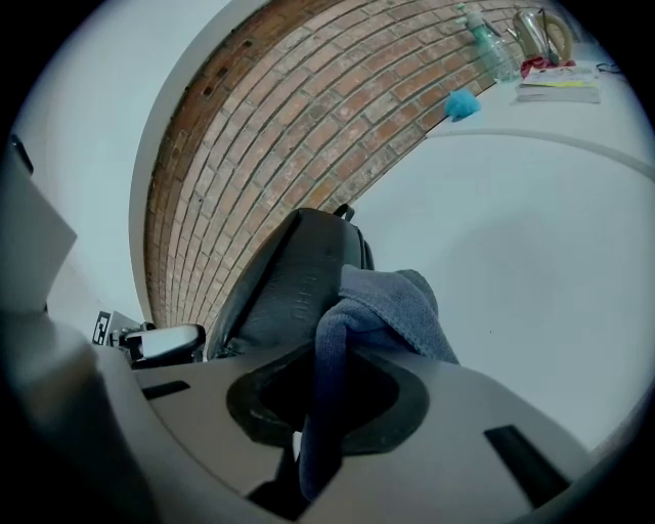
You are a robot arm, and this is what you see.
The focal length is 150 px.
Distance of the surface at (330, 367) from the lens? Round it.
3 inches.
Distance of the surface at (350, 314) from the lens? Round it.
4 inches.
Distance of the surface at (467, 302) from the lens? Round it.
4 inches.
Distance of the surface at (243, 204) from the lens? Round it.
19 inches.
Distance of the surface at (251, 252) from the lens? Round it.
24 inches.
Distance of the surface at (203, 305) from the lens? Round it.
32 inches.
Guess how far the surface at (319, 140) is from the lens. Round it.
15 inches.
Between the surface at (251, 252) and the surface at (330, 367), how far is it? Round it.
24 inches.
